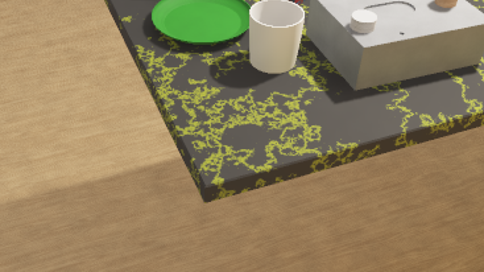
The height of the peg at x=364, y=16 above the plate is 16 millimetres.
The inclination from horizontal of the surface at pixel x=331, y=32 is 90 deg.
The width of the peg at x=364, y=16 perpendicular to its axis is 33 millimetres.
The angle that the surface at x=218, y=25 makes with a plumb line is 90 deg.
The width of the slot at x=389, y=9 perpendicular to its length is 37 millimetres.
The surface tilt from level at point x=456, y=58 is 90 deg.
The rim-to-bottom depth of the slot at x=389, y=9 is 4 millimetres.
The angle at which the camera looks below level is 42 deg.
